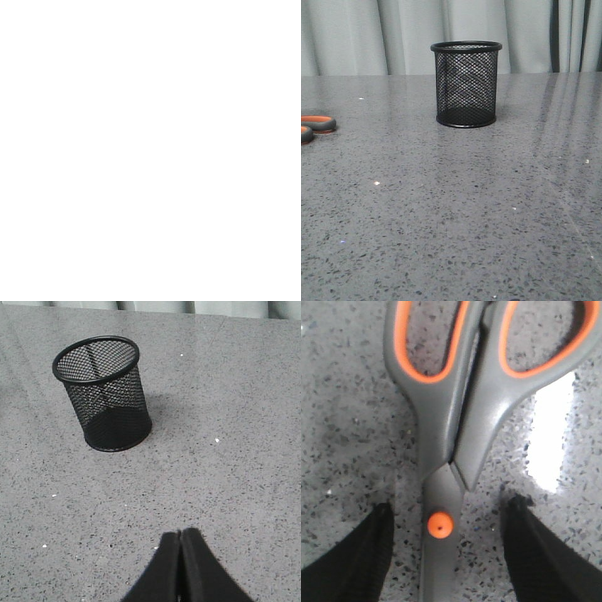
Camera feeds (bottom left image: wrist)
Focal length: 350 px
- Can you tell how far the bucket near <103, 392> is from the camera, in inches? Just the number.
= 13.2
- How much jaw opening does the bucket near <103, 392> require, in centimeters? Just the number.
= 7.4
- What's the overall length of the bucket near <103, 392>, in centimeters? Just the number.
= 12.4
